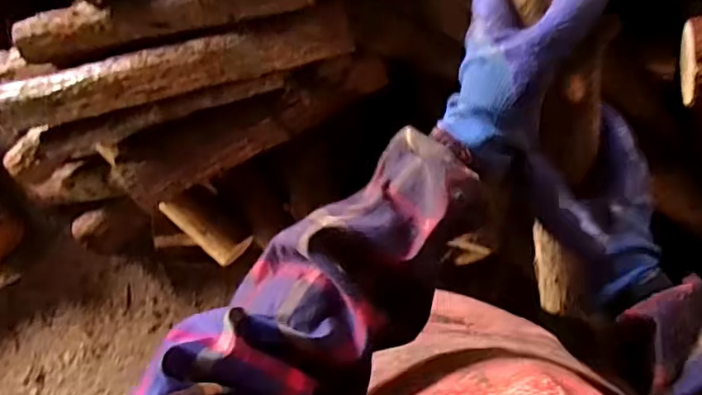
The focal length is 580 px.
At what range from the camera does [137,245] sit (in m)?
1.55

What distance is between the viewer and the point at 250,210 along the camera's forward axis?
1.18m

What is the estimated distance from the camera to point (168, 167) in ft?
3.65

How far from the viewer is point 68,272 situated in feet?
5.22

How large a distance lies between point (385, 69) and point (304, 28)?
0.21 m

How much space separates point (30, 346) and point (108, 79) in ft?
3.41

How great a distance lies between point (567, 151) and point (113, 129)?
33.99 inches

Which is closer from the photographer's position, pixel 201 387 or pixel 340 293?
pixel 201 387

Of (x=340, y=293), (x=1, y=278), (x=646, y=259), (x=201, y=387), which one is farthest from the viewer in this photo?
(x=1, y=278)

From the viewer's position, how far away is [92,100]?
1.01 metres

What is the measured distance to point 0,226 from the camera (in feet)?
5.14

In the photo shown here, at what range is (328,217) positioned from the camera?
0.35 metres

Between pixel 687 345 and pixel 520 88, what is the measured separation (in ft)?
0.65

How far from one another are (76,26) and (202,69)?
0.687 feet

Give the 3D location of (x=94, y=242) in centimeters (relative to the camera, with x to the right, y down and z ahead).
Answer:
(-63.9, 11.6, 153.6)

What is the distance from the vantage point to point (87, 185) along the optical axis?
138.3 centimetres

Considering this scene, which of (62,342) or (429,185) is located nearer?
(429,185)

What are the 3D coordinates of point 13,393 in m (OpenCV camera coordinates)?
(-0.928, 0.549, 1.702)

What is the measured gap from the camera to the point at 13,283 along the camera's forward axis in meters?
1.65

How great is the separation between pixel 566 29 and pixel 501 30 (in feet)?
0.14

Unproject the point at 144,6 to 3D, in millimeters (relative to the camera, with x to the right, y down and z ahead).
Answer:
(-316, -296, 950)

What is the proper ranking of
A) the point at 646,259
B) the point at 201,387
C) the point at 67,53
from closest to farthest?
the point at 201,387 < the point at 646,259 < the point at 67,53

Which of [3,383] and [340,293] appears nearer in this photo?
[340,293]
